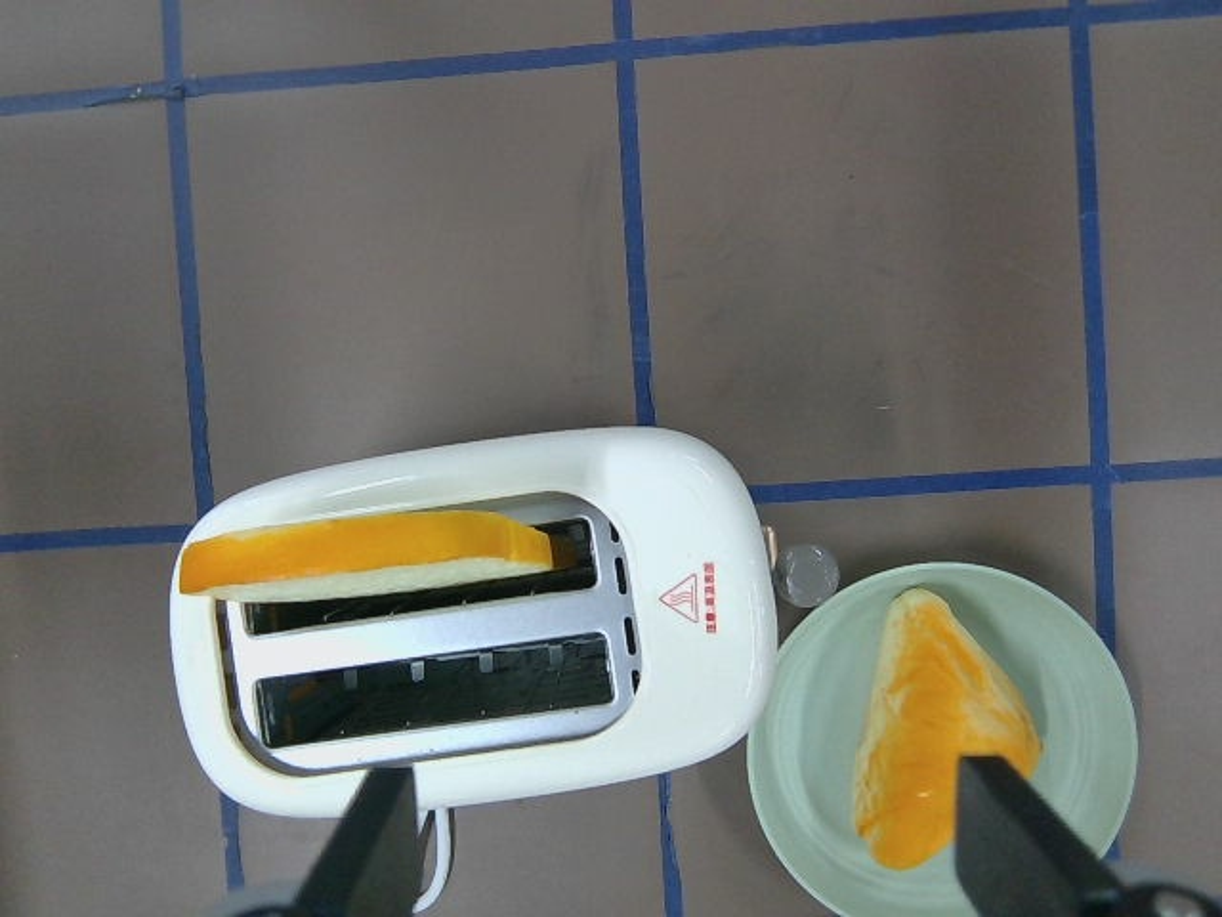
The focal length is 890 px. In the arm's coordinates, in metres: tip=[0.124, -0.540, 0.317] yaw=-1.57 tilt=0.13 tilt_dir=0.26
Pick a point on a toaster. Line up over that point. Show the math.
Toaster: pixel (613, 667)
Going straight down, the gripper lands at: (665, 627)
Offset right in the image ≈ -0.019 m
Offset up in the image ≈ -0.015 m
Image right, in the arm's axes = (cos(yaw), sin(yaw)) = (cos(-1.57), sin(-1.57)) = (0.001, -1.000)
Image up, in the arm's axes = (-sin(yaw), cos(yaw)) = (1.000, 0.001)
Move = offset right × image right + offset up × image up = -0.019 × (0.001, -1.000) + (-0.015) × (1.000, 0.001) = (-0.015, 0.019) m
Target = tip + move = (0.124, -0.540) + (-0.015, 0.019) = (0.109, -0.521) m
Length of the move = √((-0.015)² + 0.019²) = 0.024 m
Lined up to begin with (within 0.02 m)? 0.024 ≥ 0.02, so no
